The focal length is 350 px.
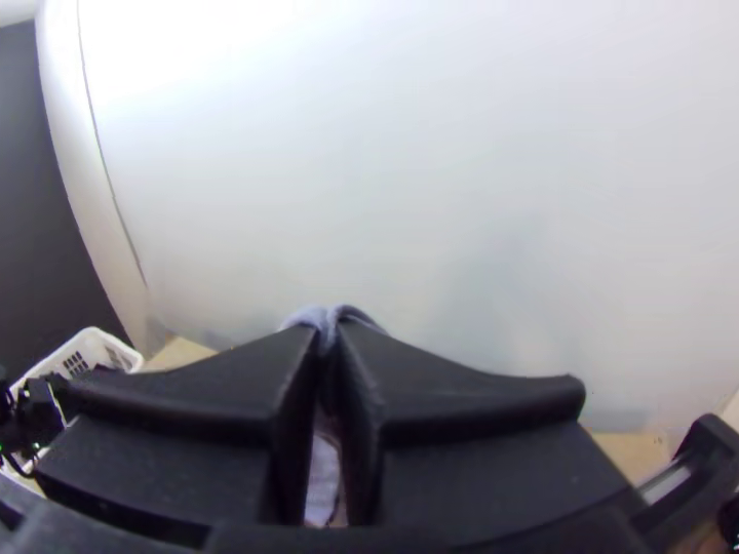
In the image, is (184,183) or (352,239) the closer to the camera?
(352,239)

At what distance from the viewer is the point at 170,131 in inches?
26.77

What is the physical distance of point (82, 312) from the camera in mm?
1315

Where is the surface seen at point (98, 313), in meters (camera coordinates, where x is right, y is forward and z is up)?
(-1.361, 1.402, -0.233)

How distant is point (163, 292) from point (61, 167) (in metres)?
0.82

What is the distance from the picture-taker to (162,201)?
0.82 meters

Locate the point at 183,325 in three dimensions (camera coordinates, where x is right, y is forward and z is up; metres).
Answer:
(-0.643, 1.107, -0.187)

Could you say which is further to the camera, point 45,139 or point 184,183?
point 45,139

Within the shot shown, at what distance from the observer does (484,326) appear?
25.04 inches

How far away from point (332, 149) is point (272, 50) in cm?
21.0

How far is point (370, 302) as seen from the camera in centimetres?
70.8

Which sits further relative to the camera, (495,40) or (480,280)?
(480,280)

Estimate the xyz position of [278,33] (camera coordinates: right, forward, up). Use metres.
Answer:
(-0.145, 0.477, 0.409)

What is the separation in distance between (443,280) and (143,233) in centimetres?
90.9

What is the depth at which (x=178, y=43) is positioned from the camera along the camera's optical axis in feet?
1.79

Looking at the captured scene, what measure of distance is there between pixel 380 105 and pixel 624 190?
1.318ft

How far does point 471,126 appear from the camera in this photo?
0.46 m

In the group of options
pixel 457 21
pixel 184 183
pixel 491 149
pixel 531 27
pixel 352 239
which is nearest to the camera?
pixel 531 27

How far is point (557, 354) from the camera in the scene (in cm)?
60.5

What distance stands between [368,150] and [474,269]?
26.5 cm

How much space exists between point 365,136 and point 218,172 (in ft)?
1.18

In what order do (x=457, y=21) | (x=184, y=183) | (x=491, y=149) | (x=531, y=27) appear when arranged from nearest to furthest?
(x=531, y=27)
(x=457, y=21)
(x=491, y=149)
(x=184, y=183)

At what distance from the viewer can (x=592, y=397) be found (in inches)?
24.53
